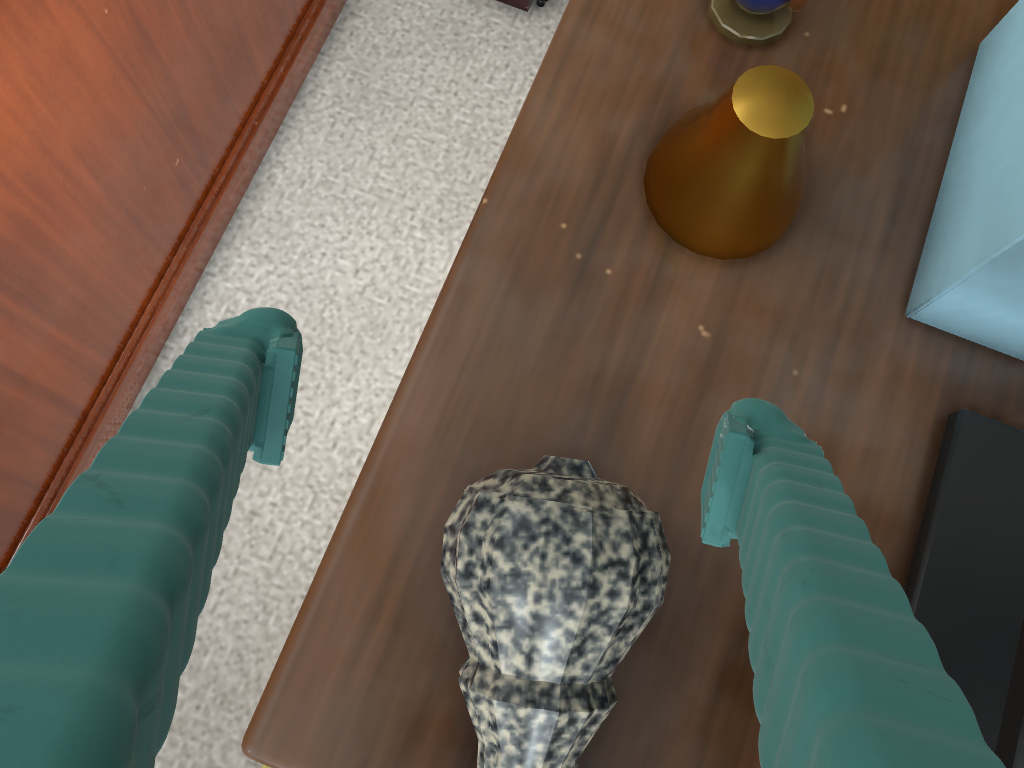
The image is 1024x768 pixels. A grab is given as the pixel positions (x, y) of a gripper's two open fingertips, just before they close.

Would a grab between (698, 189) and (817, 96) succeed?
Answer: Yes

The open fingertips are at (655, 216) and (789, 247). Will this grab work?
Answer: No

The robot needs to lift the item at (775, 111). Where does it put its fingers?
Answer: [[688, 102], [816, 140]]

